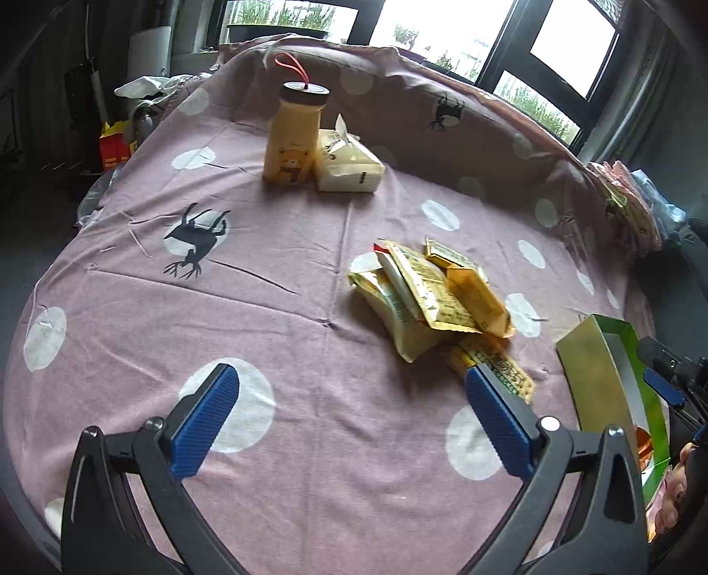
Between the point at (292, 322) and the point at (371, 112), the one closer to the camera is the point at (292, 322).
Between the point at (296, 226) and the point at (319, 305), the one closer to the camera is the point at (319, 305).
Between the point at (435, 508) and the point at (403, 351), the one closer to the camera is the point at (435, 508).
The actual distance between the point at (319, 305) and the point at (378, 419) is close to 0.110 m.
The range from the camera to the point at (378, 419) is 0.186 m.
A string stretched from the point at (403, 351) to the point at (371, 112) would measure 0.464 m.
